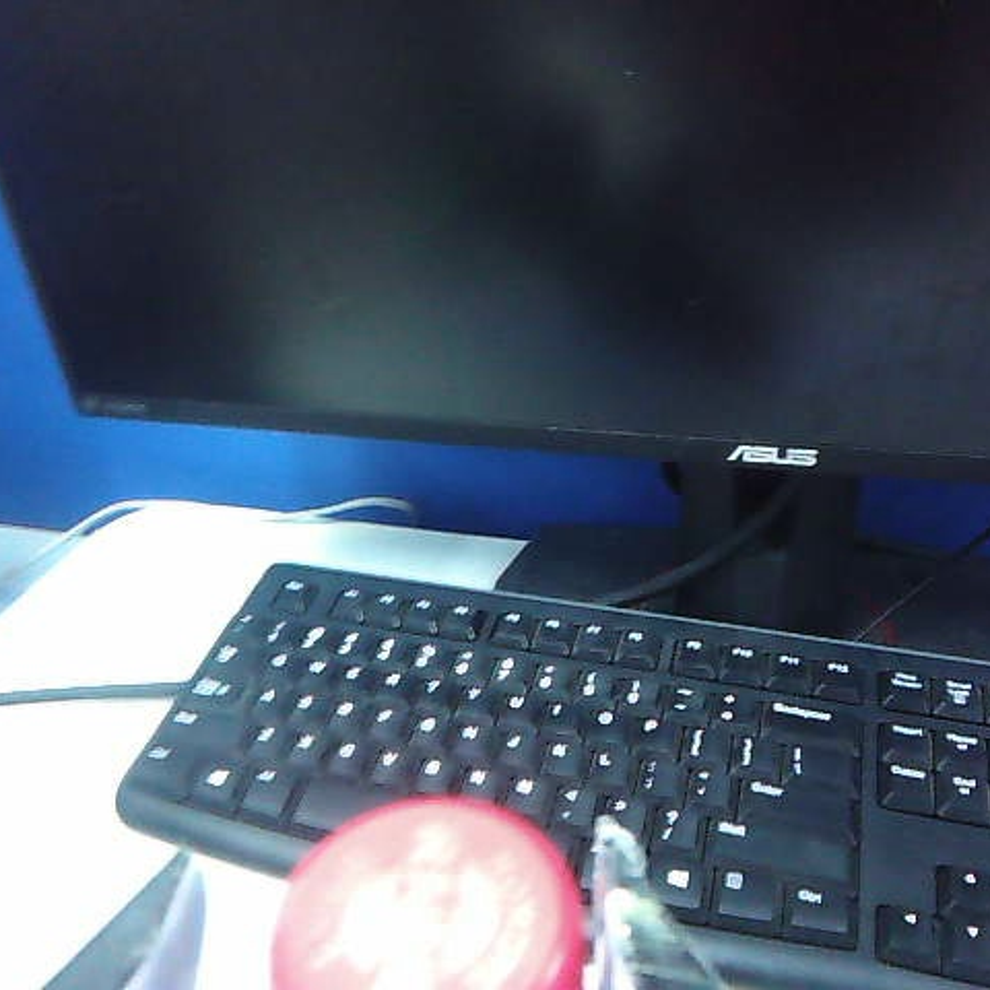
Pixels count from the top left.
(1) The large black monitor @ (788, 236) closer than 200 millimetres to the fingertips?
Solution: No
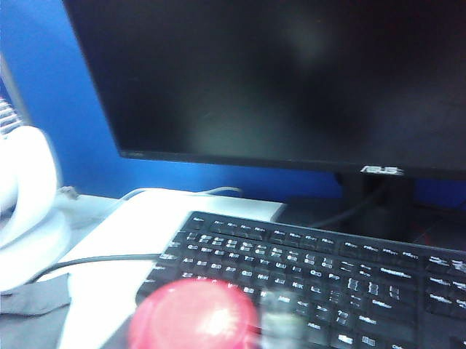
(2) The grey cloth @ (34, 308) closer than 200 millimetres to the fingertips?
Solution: No
